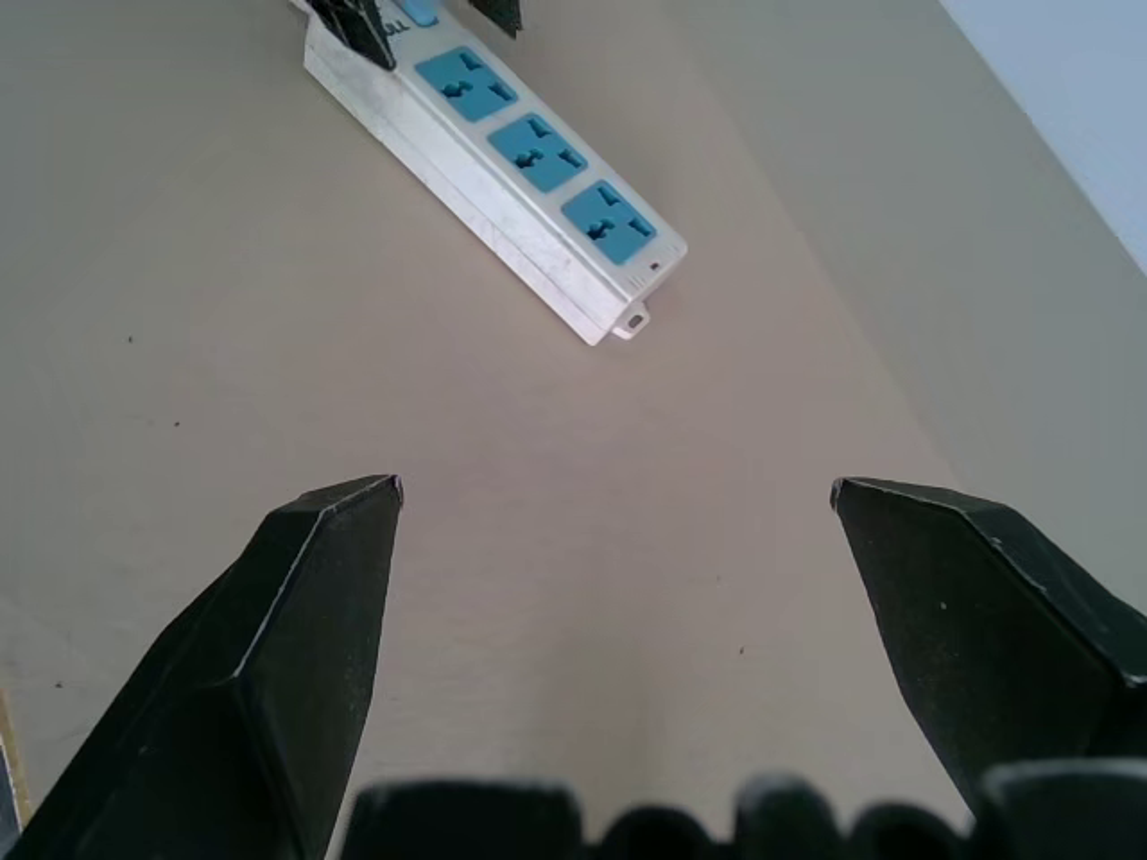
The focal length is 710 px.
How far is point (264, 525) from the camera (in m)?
0.07
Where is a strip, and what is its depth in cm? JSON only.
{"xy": [511, 151], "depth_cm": 27.9}
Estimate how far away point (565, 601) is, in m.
0.25
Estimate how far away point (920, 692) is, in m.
0.08
